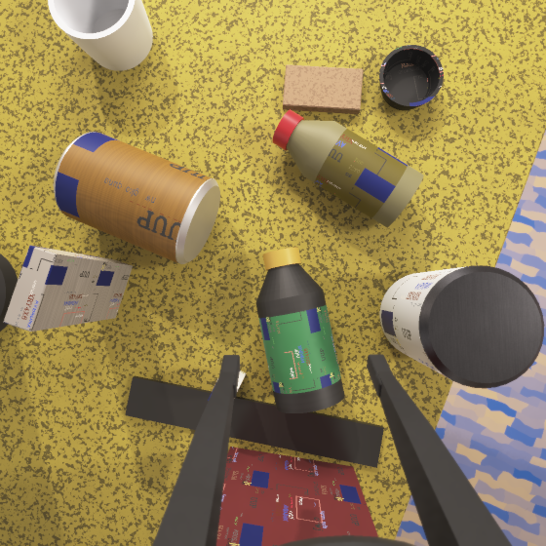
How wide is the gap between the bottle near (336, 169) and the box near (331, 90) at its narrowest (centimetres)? 1.7 cm
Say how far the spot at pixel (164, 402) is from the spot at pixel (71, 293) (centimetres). 13.1 cm
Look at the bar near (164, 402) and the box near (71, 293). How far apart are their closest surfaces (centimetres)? 5.5 cm
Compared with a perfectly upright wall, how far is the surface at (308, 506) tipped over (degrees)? 0 degrees
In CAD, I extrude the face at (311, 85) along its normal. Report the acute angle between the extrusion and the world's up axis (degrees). 0 degrees
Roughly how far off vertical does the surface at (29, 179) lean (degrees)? 90 degrees
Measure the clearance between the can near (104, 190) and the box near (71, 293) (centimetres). 2.0 cm
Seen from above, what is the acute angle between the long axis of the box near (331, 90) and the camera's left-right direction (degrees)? 5 degrees
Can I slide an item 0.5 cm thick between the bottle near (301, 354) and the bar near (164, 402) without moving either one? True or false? True
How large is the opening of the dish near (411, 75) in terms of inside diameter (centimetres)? 4.8 cm
